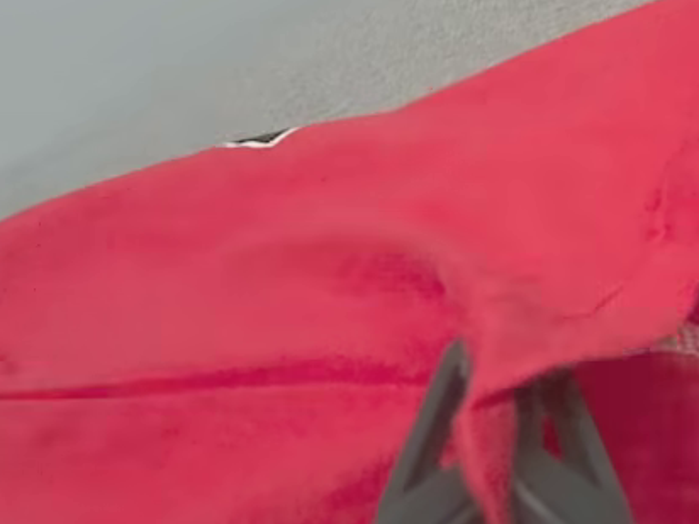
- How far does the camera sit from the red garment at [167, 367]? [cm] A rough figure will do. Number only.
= 19
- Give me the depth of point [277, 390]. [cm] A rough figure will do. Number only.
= 18
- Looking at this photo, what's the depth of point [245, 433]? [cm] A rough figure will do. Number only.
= 17
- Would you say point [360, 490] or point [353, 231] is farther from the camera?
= point [353, 231]
